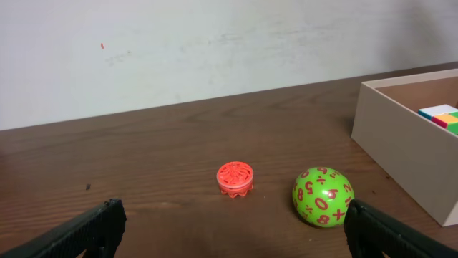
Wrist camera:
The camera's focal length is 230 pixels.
Prompt: Which of the two gets the smaller horizontal pixel coordinate, the ball or the orange disc?
Response: the orange disc

Prompt: To extend this photo's scene beyond the gripper, continuing away from the ball, should I add canvas on the left or right edge?
Response: left

